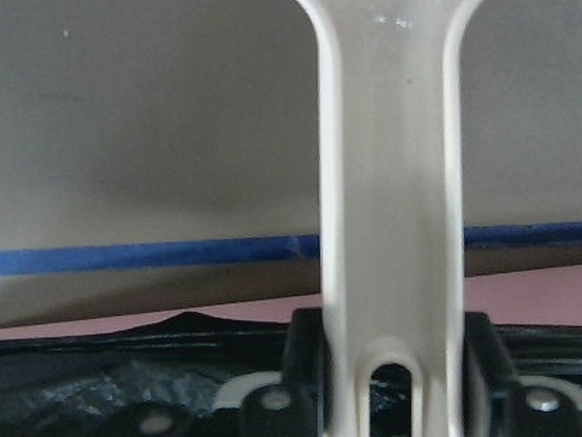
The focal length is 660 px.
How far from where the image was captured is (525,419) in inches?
3.97

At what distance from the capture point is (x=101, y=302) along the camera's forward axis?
0.775 feet

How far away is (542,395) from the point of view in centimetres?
10.7

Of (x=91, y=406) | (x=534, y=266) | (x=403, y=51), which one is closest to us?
(x=403, y=51)

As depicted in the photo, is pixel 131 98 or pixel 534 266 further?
pixel 534 266

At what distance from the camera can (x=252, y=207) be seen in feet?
0.742

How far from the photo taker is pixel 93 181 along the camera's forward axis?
22.3 centimetres

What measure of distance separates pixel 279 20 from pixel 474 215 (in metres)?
0.094

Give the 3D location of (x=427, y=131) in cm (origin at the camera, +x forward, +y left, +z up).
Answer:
(14.1, -3.0, 1.9)

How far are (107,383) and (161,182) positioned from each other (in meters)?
0.067

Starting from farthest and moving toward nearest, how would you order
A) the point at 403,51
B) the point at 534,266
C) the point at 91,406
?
the point at 534,266, the point at 91,406, the point at 403,51

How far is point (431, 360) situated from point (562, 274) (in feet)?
0.358

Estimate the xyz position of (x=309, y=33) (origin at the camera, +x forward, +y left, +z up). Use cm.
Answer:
(20.9, -0.6, 5.9)

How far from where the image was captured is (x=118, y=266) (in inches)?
9.14

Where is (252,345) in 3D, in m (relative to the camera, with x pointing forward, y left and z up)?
(0.191, 0.011, -0.036)

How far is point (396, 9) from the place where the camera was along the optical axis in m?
0.142

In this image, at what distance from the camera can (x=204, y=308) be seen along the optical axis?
0.236 metres

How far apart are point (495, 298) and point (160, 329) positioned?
11.1 centimetres

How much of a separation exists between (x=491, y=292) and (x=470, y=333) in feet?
0.307

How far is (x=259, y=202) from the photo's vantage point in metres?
0.226

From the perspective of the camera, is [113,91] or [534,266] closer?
[113,91]

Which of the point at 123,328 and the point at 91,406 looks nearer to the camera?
the point at 91,406

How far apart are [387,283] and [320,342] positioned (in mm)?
20
